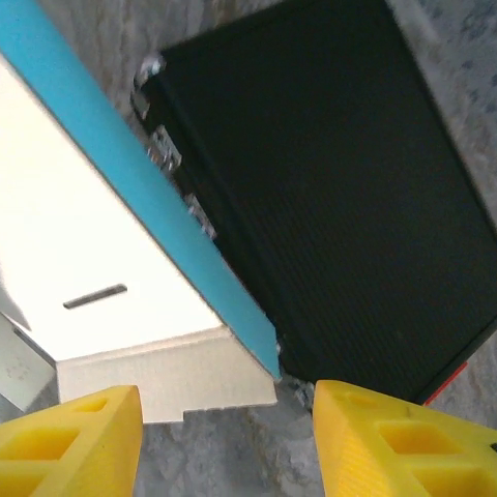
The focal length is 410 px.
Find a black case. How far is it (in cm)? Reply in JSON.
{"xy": [337, 176], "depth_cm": 27.5}
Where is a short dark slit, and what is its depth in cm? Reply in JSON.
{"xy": [95, 297], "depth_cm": 15.6}
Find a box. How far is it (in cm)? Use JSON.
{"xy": [161, 373], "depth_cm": 16.5}
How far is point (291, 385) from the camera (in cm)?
31.4
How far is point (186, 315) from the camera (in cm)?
14.5
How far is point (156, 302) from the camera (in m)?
0.146
